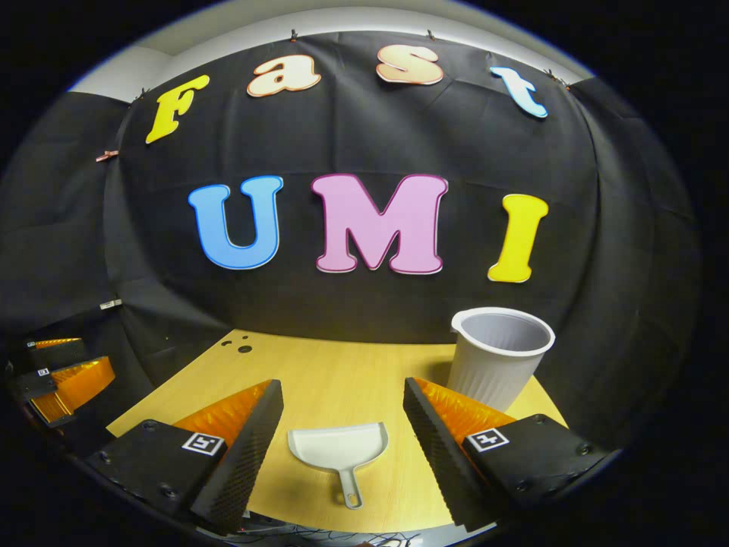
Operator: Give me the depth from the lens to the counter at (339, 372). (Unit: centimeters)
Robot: 68.1
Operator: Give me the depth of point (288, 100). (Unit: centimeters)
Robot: 48.9
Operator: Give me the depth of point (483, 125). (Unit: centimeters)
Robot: 49.4
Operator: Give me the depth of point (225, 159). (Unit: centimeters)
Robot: 56.0
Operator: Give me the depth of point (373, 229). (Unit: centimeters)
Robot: 64.7
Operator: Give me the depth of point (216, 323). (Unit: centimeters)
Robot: 79.9
